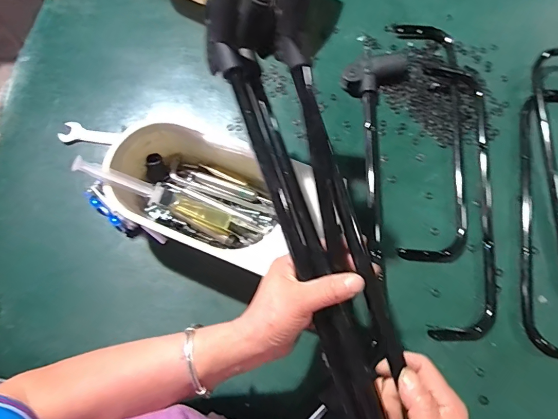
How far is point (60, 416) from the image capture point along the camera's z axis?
294mm

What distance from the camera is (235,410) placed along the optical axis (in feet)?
1.451

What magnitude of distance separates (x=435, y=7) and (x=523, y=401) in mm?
570

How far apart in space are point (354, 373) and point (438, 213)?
0.881 feet

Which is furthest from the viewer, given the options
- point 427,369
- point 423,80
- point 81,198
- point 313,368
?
point 423,80

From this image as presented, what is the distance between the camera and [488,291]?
47.9 centimetres

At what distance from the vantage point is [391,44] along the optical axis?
59.8 centimetres

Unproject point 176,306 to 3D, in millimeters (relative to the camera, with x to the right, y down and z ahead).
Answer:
(-138, 130, 506)

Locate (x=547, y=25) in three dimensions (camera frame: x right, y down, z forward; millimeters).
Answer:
(403, -275, 586)

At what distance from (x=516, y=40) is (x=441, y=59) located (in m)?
0.114

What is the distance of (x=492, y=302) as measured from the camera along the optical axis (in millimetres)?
473

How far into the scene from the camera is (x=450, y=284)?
0.487m

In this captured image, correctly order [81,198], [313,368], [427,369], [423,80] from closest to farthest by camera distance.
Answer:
[427,369], [313,368], [81,198], [423,80]

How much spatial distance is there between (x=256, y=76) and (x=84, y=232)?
316 millimetres

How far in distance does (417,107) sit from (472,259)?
229 millimetres

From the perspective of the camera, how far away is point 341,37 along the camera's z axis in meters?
0.605

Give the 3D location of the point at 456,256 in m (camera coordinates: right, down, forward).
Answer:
(0.228, 0.061, 0.498)

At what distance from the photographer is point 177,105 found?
55.7 centimetres

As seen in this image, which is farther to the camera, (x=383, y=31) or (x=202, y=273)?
(x=383, y=31)

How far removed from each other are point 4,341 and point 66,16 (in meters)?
0.492

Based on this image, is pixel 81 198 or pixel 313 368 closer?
pixel 313 368

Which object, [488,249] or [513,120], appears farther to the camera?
[513,120]

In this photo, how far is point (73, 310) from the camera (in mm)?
490
